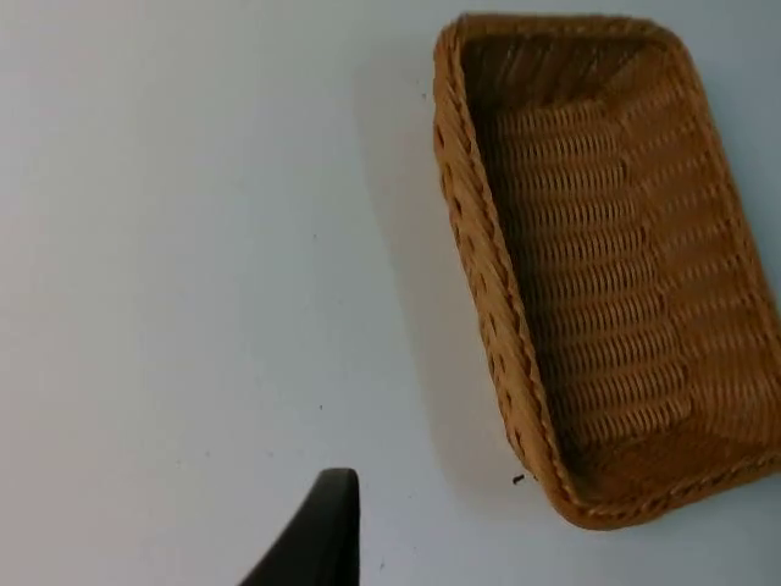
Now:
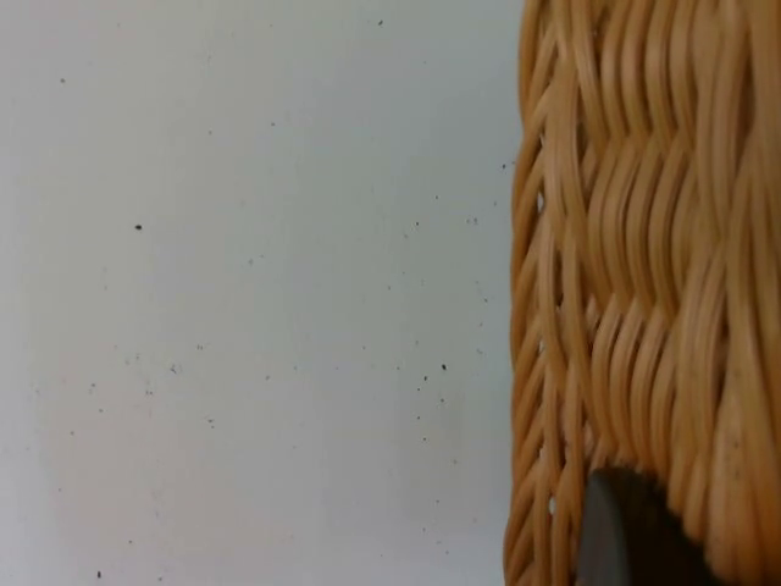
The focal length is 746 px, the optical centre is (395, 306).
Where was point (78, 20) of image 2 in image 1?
[295, 145]
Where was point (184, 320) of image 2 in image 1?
[360, 273]
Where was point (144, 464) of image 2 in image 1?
[353, 346]
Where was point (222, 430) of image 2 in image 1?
[388, 329]
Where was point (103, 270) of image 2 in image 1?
[320, 251]
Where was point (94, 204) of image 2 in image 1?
[312, 222]
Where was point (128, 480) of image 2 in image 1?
[347, 354]
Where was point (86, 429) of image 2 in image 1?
[323, 328]
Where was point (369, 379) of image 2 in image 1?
[461, 302]
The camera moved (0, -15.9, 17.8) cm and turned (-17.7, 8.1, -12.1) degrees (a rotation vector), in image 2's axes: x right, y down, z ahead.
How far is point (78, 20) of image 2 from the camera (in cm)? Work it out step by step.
In image 1: (295, 145)
Lens distortion: small
Without the rotation = (295, 145) rotated by (17.7, -8.1, 12.1) degrees = (233, -164)
Parallax in y = -164 - 20 = -184 px
Pixels from centre = -164 - 306 = -470 px
Depth = (focal length * move down - pixels from centre * move ahead) / parallax = (746 * (-15.9) - (-470) * 17.8) / (-184) = (-11861.4 - (-8366)) / (-184) = -3495.4 / (-184) = 19.0 cm
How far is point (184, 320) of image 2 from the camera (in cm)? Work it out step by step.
In image 1: (360, 273)
Lens distortion: small
Without the rotation = (360, 273) rotated by (17.7, -8.1, 12.1) degrees = (281, 11)
Parallax in y = 11 - 320 = -309 px
Pixels from centre = 11 - 306 = -295 px
Depth = (focal length * move down - pixels from centre * move ahead) / parallax = (746 * (-15.9) - (-295) * 17.8) / (-309) = (-11861.4 - (-5251)) / (-309) = -6610.4 / (-309) = 21.4 cm
